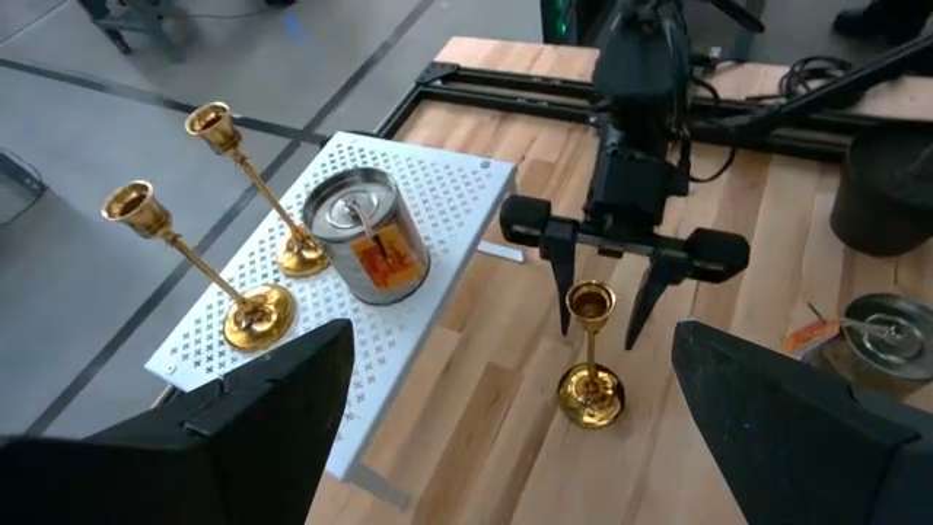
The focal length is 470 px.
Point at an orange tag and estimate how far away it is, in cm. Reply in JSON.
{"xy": [394, 269], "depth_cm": 34.9}
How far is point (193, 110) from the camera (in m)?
2.690
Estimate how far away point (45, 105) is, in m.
3.044
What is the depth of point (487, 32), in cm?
256.6
